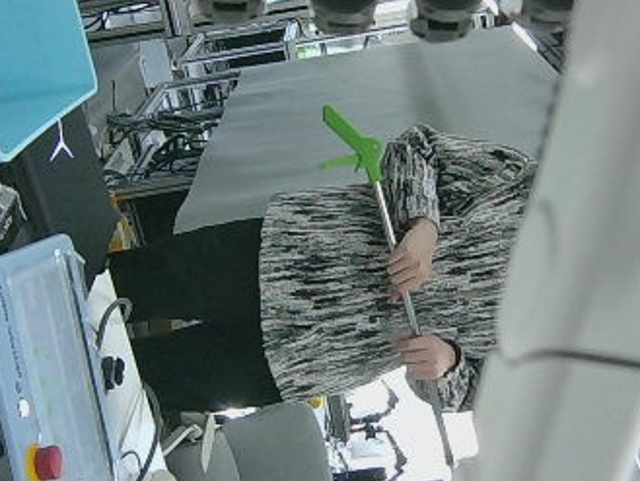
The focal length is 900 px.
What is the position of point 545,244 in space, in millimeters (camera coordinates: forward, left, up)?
(136, -34, -1)

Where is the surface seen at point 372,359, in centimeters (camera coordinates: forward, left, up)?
(193.8, -11.3, -25.4)

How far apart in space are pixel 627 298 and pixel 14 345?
709mm

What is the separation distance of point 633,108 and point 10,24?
0.711 m

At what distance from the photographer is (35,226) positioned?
3.544ft

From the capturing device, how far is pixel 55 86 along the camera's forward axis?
75.0 centimetres

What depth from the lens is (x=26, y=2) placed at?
73.3cm

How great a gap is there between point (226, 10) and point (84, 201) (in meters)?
1.108

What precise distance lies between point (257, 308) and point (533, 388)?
1752 mm

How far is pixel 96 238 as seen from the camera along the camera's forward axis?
126.0cm

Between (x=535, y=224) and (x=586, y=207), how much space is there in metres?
0.016

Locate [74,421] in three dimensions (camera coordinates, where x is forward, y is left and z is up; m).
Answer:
(0.883, 0.235, -0.173)

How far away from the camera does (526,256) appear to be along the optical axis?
0.147m

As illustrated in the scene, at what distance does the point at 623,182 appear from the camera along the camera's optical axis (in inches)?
4.55

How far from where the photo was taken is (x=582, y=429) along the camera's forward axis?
0.606 feet

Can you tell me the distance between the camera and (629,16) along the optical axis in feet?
0.330

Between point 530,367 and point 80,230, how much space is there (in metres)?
1.082

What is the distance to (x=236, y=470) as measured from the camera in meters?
2.534

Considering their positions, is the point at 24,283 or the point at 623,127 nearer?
the point at 623,127
